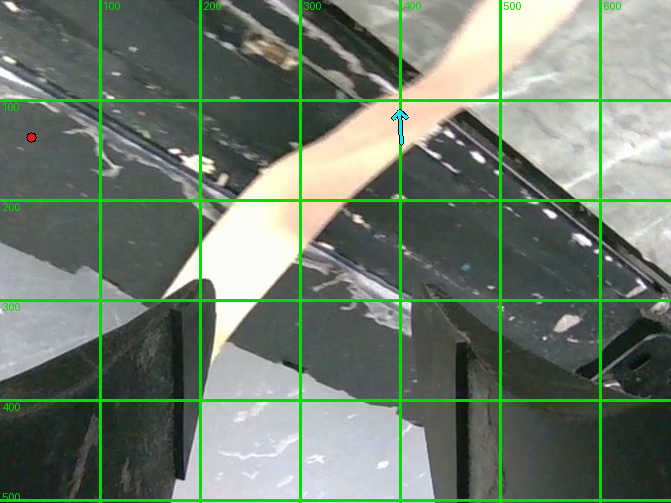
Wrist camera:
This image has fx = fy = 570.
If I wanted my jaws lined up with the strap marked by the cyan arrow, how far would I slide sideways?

2.6 centimetres right.

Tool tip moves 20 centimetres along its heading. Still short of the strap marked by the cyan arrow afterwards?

No.

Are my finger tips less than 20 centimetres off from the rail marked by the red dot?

Yes.

